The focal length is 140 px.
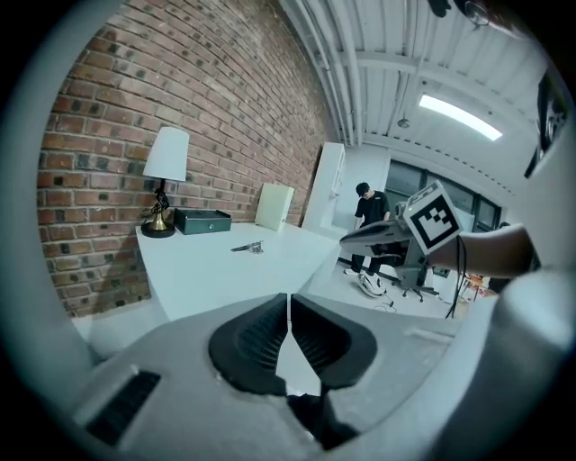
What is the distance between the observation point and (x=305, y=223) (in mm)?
1863

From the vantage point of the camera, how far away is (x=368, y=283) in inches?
65.23

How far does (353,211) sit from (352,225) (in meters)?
0.299

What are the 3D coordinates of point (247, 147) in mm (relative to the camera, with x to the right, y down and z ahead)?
(-258, -508, 760)

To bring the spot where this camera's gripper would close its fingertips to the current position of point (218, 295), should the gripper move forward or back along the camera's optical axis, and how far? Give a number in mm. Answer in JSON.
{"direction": "forward", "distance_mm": 150}

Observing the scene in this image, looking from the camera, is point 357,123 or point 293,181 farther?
point 357,123

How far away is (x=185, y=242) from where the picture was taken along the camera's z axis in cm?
42.3

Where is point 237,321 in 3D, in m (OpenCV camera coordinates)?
(-0.028, 0.052, 0.064)

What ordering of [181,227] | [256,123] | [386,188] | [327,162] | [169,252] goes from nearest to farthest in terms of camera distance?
1. [169,252]
2. [181,227]
3. [256,123]
4. [327,162]
5. [386,188]

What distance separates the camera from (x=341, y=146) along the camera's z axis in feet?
5.246

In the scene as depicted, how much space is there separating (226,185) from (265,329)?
81.1 cm

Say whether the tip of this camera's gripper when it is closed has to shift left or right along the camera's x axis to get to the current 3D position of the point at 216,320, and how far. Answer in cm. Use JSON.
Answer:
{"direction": "left", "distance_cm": 4.9}

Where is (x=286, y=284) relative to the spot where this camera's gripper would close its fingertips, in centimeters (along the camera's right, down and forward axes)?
(-1.3, 11.3, 27.6)

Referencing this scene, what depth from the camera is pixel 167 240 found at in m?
0.386

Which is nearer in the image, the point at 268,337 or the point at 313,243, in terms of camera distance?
the point at 268,337

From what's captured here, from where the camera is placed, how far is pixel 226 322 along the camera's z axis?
0.203 ft

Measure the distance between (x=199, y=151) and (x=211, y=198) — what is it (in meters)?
0.252

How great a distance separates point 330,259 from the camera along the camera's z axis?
1.732 metres

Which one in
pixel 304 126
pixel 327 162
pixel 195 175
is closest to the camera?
pixel 195 175

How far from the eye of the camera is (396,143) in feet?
6.952

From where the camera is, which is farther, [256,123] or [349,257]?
[349,257]

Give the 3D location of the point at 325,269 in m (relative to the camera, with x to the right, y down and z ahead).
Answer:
(0.497, 0.558, 1.745)

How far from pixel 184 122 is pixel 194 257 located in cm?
57.1

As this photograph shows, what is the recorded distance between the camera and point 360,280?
180.7 cm

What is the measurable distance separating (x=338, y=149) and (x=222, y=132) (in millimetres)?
1554

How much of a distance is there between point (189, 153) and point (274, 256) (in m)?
0.602

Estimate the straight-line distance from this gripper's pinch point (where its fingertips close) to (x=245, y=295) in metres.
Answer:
0.233
